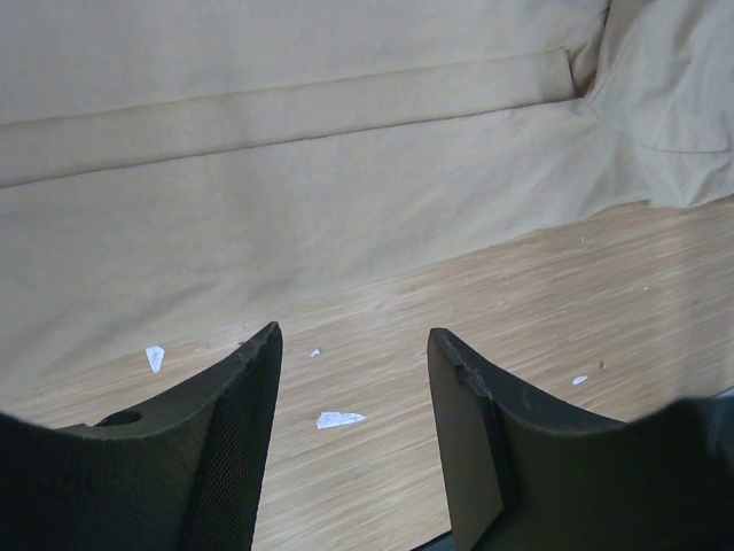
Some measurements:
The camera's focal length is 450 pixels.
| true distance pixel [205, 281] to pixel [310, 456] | 0.140 metres |
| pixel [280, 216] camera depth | 0.255 metres |
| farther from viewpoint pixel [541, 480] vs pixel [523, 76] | pixel [523, 76] |
